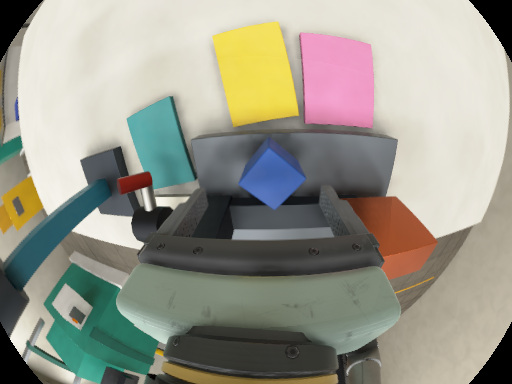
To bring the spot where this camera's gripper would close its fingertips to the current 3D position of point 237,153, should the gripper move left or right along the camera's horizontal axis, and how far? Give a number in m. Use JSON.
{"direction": "left", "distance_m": 0.035}

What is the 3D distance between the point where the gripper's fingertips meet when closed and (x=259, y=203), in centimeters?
10.9

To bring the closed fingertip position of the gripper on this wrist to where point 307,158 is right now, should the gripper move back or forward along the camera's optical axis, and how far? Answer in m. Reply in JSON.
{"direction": "forward", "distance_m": 0.095}

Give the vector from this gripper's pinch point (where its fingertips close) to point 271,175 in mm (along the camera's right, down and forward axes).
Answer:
(12, -23, 38)

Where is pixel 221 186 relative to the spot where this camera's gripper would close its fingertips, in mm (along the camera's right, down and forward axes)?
(-66, -13, 129)

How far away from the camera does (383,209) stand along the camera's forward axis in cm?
21.7

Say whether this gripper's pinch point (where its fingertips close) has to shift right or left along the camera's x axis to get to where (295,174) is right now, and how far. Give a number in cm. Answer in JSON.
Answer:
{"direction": "right", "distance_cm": 4.0}

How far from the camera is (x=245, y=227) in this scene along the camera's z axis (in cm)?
28.9

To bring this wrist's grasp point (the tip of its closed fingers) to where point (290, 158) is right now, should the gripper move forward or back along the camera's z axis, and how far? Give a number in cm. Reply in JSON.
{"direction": "forward", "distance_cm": 6.2}

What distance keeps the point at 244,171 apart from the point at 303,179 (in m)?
0.08

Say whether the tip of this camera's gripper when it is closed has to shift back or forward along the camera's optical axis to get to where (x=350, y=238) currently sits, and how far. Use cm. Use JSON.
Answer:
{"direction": "back", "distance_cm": 9.3}

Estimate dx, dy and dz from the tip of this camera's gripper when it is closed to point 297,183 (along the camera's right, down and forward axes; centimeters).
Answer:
(4.4, -1.4, 4.0)

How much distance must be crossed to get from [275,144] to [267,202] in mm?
80

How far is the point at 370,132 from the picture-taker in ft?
0.86

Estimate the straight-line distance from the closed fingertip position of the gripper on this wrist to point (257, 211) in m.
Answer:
0.11

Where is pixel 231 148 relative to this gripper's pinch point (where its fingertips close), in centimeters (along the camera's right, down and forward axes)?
(-4.4, -7.1, 9.6)

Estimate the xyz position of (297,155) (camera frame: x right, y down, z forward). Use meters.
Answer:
(0.064, -0.056, 0.258)

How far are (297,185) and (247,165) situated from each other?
79 mm

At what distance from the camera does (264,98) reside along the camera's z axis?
243 millimetres

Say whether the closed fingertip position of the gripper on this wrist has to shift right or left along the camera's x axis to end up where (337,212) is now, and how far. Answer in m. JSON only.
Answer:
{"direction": "right", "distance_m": 0.052}
